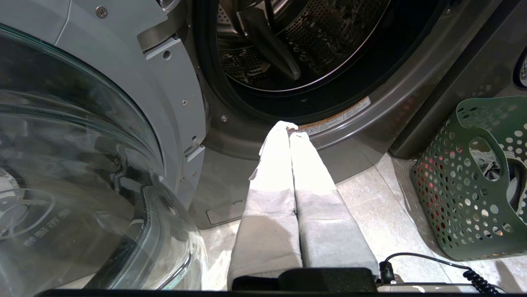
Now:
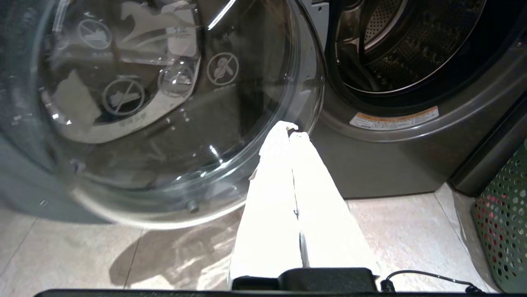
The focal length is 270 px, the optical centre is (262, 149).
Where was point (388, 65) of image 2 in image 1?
[304, 32]
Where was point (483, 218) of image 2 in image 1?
[423, 186]
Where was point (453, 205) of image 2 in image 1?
[393, 173]
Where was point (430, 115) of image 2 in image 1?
[361, 105]
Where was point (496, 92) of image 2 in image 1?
[427, 67]
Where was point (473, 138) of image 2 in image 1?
[407, 114]
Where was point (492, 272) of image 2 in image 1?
[437, 240]
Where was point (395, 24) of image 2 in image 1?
out of view
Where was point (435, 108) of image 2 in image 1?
[366, 97]
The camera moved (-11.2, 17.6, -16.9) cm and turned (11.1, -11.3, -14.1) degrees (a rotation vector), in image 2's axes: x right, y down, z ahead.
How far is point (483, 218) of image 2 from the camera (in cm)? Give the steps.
Same point in image 1: (423, 186)
Lens distortion: small
With the camera's turn undone = (423, 186) rotated by (-11.1, 11.3, 14.1) degrees = (495, 308)
Disparity in y = 308 - 218 = 90 px
Pixels from centre = 308 - 149 = 159 px
Depth = (focal length · move down - pixels from centre · move ahead) / disparity = (270 · 17.6 - 159 · (-16.9)) / 90 = (4752 - (-2687.1)) / 90 = 7439.1 / 90 = 82.7 cm
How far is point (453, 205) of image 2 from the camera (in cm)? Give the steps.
Same point in image 1: (393, 173)
Lens distortion: small
With the camera's turn undone = (393, 173) rotated by (-11.1, 11.3, 14.1) degrees = (457, 279)
Disparity in y = 279 - 205 = 74 px
Pixels from centre = 279 - 149 = 130 px
Depth = (focal length · move down - pixels from centre · move ahead) / disparity = (270 · 17.6 - 130 · (-16.9)) / 74 = (4752 - (-2197)) / 74 = 6949 / 74 = 93.9 cm
